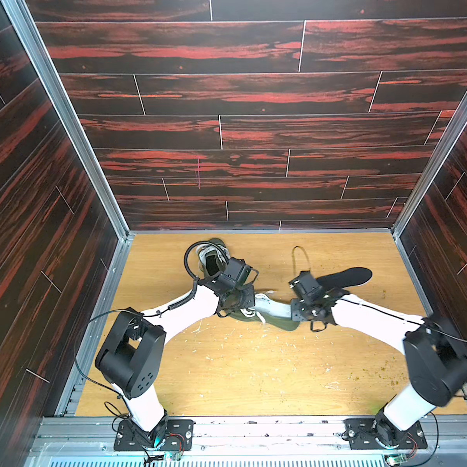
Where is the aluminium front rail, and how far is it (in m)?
(65, 440), 0.743 m
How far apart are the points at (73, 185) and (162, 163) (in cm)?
29.3
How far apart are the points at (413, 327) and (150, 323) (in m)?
0.455
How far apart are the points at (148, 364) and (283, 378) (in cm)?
50.6
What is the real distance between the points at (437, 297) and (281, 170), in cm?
70.9
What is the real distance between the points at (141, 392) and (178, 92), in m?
0.776
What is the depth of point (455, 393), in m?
0.456
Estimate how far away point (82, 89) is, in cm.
81.8
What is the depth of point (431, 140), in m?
0.942
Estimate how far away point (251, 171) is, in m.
1.009
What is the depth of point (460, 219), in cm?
88.9
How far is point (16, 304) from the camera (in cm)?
69.0
